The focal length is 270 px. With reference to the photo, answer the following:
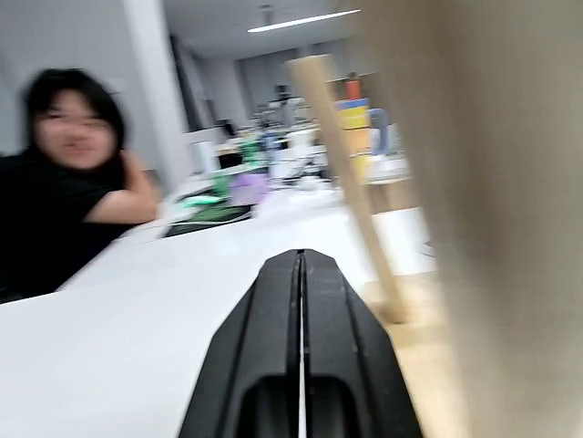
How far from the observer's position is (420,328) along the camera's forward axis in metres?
0.237

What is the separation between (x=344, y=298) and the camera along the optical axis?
69mm

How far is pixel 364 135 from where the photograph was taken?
1.881 ft

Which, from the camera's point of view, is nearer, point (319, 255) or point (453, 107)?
point (453, 107)

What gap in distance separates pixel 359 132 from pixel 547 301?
55.7 centimetres

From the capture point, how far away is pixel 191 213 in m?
0.794

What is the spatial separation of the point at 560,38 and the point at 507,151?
0.063 feet

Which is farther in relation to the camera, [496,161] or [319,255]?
[319,255]

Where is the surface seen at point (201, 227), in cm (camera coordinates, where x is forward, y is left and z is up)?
(67.9, 23.6, 2.8)

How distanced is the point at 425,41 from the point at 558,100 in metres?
0.026

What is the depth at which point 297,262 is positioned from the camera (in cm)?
8.4

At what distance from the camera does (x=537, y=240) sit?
62 mm

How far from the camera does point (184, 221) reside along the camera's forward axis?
2.467 ft

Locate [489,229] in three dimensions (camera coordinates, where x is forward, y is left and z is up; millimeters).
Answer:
(62, -43, 2)

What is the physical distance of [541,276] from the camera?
2.50 inches

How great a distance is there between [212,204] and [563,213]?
0.863m

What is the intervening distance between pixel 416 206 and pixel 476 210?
0.014 meters

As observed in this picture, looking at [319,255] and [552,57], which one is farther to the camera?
[319,255]

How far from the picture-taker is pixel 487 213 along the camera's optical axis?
6.1 cm

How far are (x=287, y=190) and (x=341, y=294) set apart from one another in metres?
0.802

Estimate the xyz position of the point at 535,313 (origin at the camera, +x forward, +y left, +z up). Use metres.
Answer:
(0.067, -0.058, -0.018)
